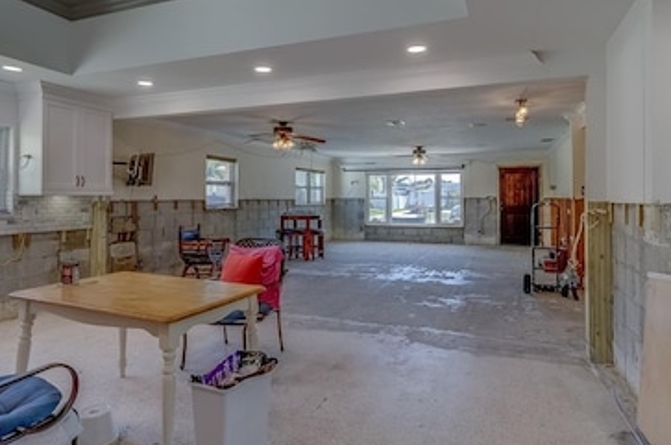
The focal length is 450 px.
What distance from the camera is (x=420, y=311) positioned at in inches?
203

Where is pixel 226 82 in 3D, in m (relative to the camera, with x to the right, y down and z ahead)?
(-1.16, -1.51, 4.69)

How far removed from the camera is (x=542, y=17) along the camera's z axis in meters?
2.92

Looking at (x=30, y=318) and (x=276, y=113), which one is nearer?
(x=30, y=318)

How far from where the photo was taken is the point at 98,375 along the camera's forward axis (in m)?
3.27

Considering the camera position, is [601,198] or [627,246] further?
[601,198]

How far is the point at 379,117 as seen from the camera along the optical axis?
637 cm

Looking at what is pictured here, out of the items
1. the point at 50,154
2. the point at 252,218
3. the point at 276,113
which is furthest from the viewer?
the point at 252,218

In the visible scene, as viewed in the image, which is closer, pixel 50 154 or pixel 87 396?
pixel 87 396

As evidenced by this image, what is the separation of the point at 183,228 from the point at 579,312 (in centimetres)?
545

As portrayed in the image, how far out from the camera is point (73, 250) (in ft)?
17.8

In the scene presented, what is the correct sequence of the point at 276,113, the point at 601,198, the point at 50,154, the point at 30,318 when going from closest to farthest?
the point at 30,318, the point at 601,198, the point at 50,154, the point at 276,113

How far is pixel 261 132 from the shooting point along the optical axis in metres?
7.74

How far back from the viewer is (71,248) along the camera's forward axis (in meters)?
5.41

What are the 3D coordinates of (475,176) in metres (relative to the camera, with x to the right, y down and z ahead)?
(3.70, -1.28, 11.91)

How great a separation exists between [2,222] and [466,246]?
9656 millimetres

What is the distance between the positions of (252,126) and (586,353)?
546 cm

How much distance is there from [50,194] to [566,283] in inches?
245

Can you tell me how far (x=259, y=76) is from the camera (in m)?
4.45

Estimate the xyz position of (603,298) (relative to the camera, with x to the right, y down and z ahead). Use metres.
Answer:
(2.06, 0.56, 3.57)

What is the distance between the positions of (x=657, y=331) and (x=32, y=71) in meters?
5.16

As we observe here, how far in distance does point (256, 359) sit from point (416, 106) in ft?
13.5

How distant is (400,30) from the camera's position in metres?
3.13
